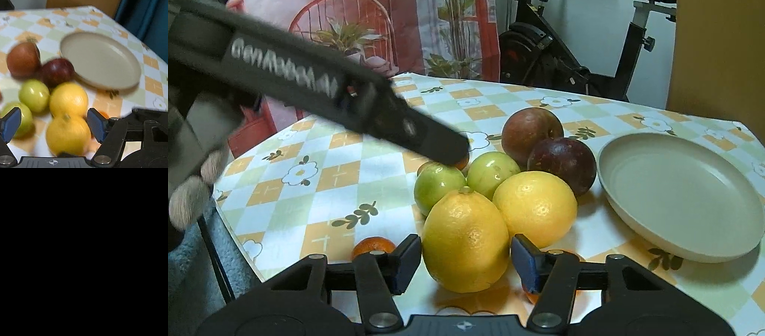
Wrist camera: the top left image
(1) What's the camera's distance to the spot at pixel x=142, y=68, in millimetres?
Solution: roughly 427 millimetres
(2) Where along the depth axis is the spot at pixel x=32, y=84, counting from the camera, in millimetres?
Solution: roughly 221 millimetres
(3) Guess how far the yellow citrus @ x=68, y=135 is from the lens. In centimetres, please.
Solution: roughly 17.3 centimetres
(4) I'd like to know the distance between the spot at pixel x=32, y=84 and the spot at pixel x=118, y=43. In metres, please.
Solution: roughly 0.277 metres
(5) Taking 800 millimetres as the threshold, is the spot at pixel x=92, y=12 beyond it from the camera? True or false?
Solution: false
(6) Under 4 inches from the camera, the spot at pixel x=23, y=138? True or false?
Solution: false
